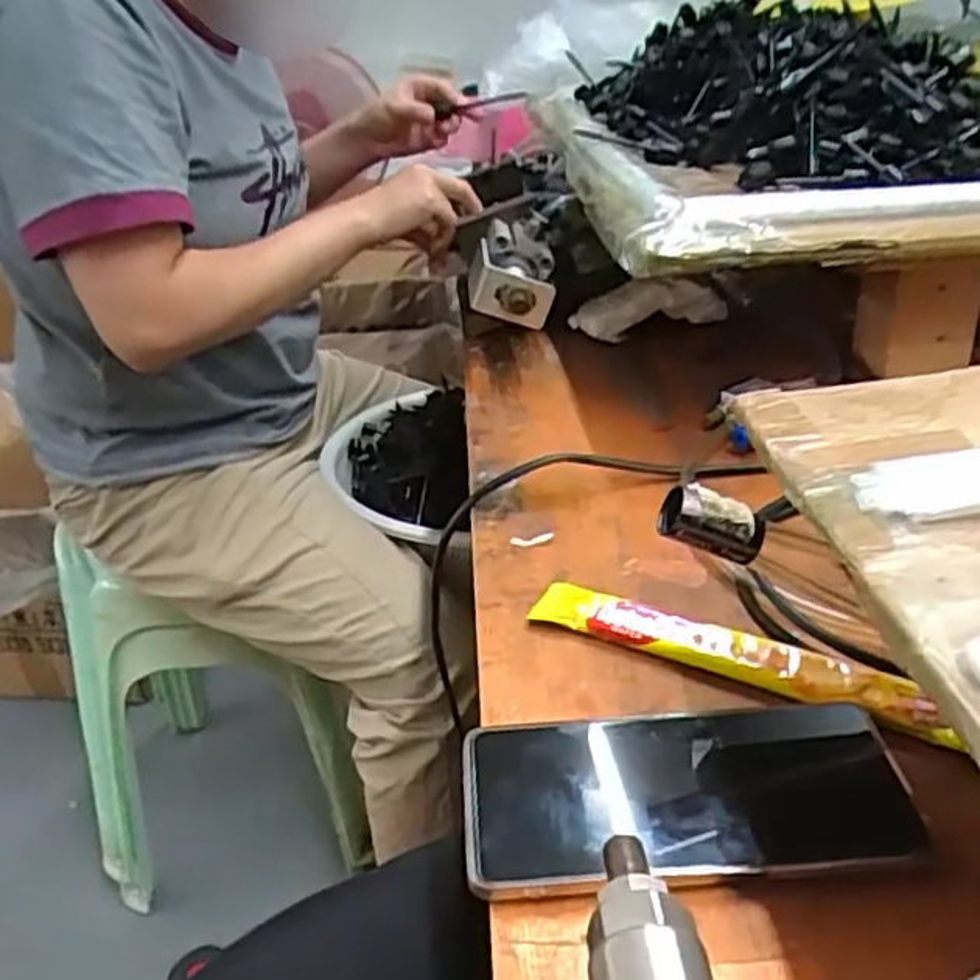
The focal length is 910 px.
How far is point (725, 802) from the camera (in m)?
0.340
